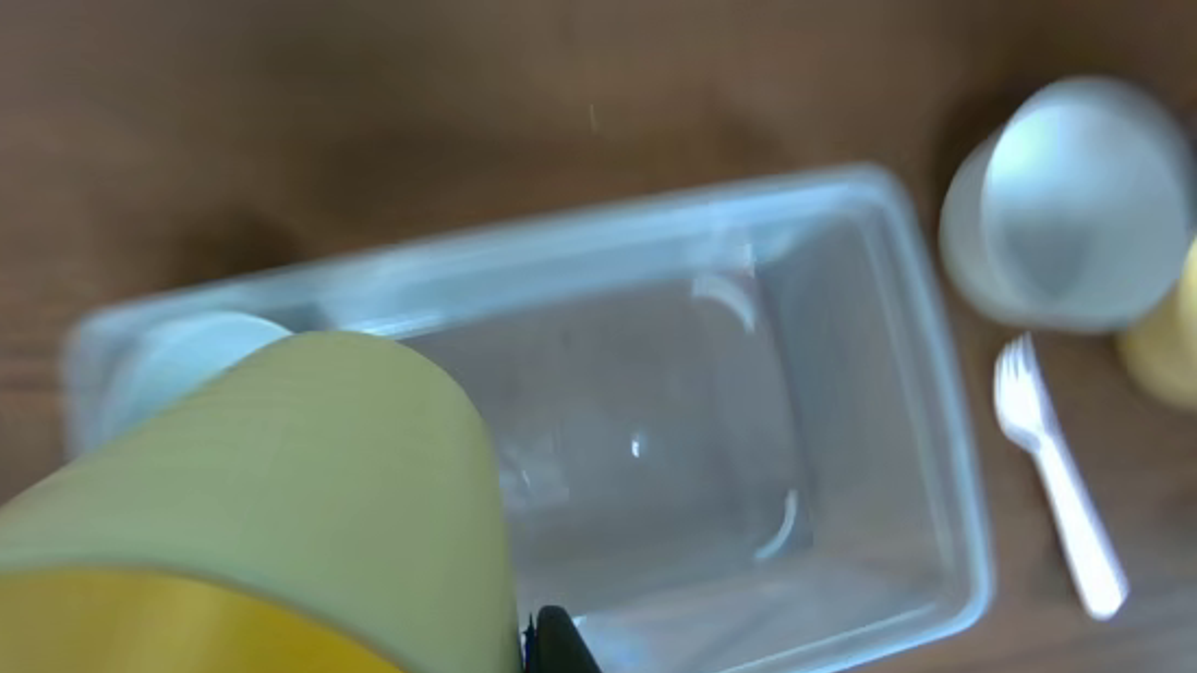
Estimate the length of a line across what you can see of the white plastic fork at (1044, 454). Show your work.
Real span ≈ 16.3 cm
Endpoints: (1002, 349), (1109, 616)
Apparent span = √((1109 - 1002)² + (616 - 349)²) = 288 px
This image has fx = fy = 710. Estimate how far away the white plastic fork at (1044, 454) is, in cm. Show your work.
Depth = focal length · real span / apparent span = 710 · 16.3 / 288 = 40.2 cm
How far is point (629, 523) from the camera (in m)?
0.352
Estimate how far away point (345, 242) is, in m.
0.337
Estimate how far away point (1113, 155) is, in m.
0.369
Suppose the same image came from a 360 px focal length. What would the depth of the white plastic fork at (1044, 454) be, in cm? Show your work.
Depth = focal length · real span / apparent span = 360 · 16.3 / 288 = 20.4 cm
